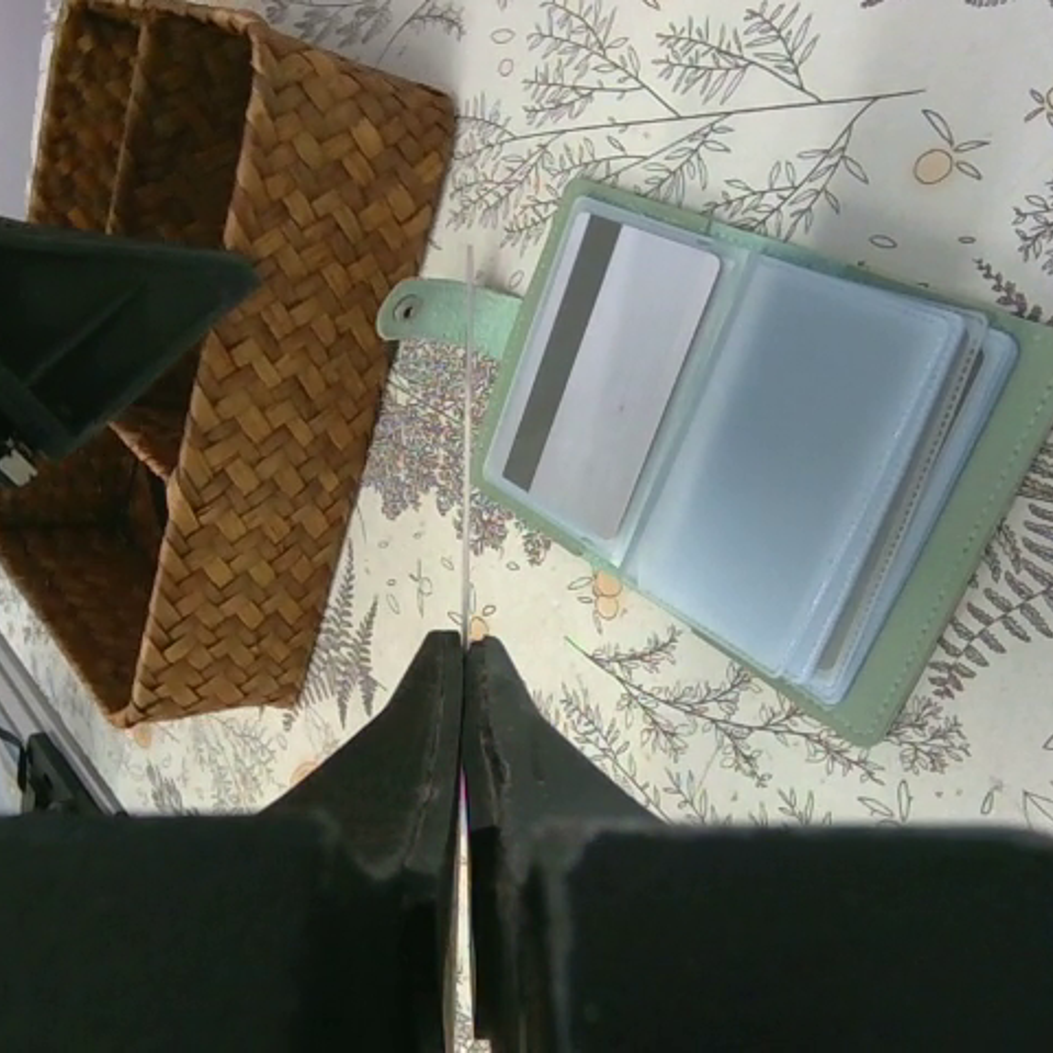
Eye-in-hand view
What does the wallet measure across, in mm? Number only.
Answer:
100
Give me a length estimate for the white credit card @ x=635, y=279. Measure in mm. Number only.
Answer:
88
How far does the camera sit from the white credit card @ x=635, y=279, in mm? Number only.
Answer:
271
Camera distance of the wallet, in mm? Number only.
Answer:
243
